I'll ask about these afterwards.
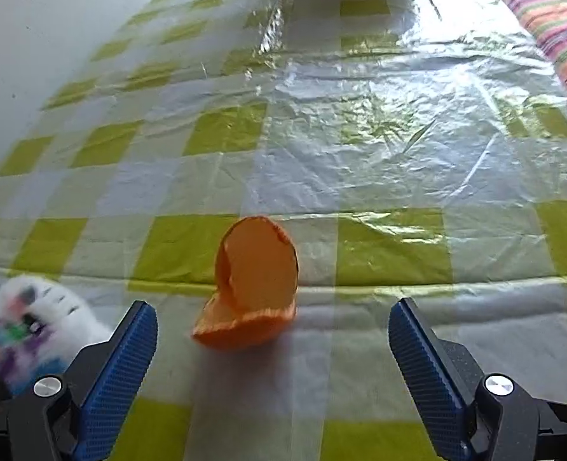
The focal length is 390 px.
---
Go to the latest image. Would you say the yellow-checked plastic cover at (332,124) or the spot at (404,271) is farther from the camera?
the yellow-checked plastic cover at (332,124)
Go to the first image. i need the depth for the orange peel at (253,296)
6.0 in
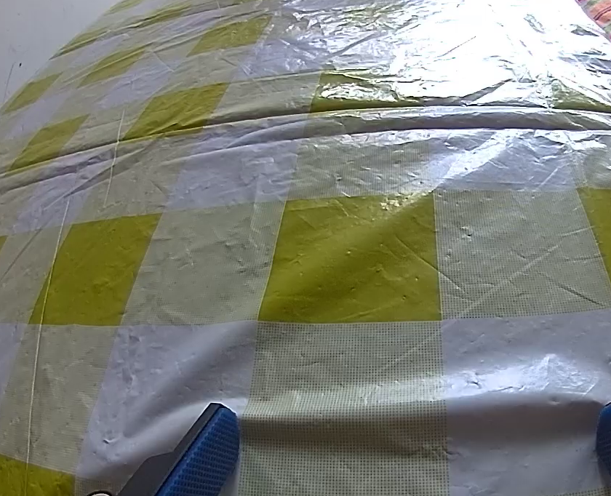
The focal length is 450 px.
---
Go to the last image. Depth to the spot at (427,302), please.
5.1 in
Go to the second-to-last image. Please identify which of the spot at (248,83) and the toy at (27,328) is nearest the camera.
the toy at (27,328)
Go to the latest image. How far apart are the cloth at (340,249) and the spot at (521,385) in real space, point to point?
2.9 in
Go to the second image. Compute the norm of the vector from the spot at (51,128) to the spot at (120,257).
7.4 in
